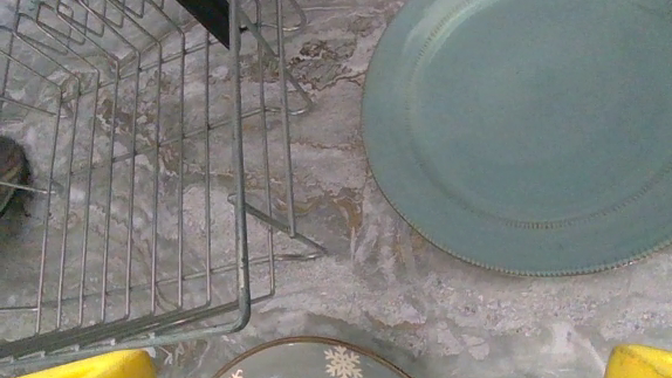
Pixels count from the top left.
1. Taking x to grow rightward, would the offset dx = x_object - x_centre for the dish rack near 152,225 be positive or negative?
negative
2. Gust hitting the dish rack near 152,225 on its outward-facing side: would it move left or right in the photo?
right
